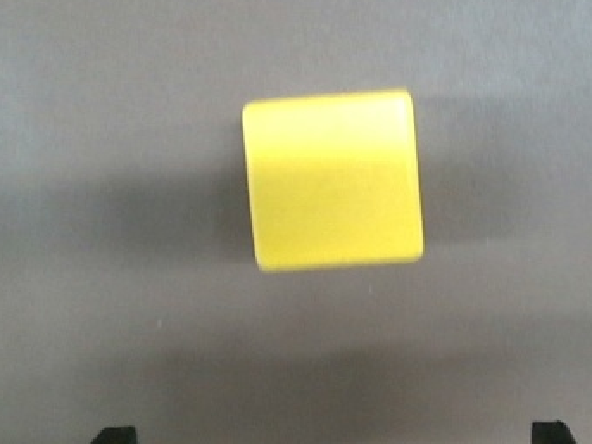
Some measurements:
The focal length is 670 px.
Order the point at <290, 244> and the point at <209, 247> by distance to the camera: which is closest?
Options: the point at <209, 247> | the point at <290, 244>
the point at <290, 244>
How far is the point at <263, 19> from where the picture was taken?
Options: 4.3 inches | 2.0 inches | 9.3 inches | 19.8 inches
9.3 inches
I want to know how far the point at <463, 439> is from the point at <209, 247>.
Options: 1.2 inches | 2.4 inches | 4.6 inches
4.6 inches
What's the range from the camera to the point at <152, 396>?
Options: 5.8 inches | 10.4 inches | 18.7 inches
10.4 inches
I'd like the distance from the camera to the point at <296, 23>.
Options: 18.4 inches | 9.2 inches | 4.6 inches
9.2 inches
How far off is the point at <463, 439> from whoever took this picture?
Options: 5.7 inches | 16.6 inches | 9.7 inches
9.7 inches
